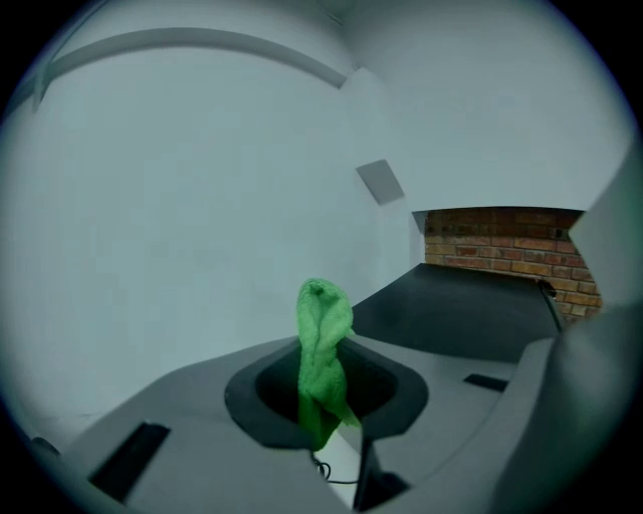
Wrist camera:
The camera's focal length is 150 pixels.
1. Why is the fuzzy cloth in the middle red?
The fuzzy cloth isn't red; it is green.
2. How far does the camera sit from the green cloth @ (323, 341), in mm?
90
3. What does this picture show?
A fisheye view shows a fuzzy green cloth standing up at a dark gripper opening, with pale walls, a dark flat surface and a patch of brick behind it.
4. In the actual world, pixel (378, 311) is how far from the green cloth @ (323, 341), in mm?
192
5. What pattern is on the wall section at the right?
It has rows of reddish-brown bricks with visible mortar lines.
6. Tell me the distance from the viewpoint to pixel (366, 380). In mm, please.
71
